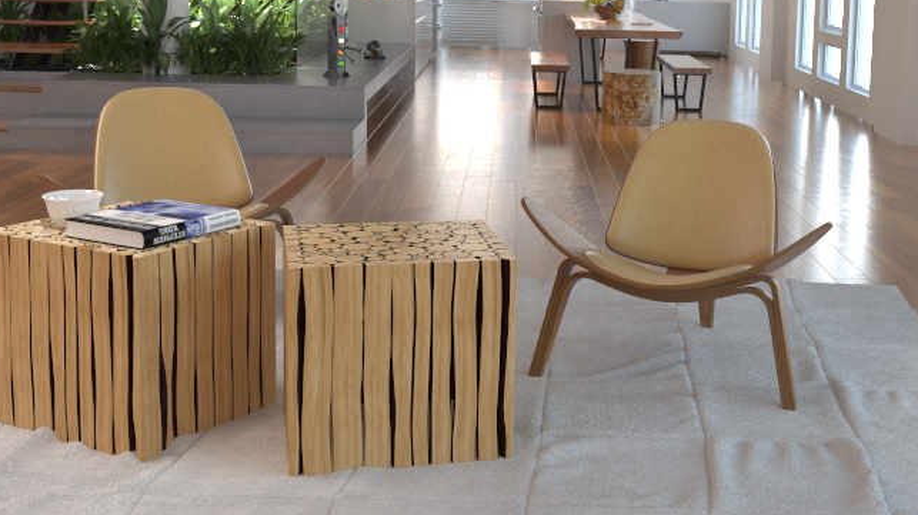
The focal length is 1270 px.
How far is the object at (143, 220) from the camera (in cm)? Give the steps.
Opposite edges: (71, 237), (232, 208)
Physical span ~ 42.7 cm
Apparent span = sqrt((232 - 71)**2 + (237 - 208)**2) = 164 px
Depth = focal length * physical span / apparent span = 1270 * 42.7 / 164 = 330.7 cm
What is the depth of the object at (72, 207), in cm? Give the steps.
Opposite edges: (42, 198), (102, 198)
Physical span ~ 16.0 cm
Apparent span = 102 - 42 = 60 px
Depth = focal length * physical span / apparent span = 1270 * 16.0 / 60 = 338.7 cm
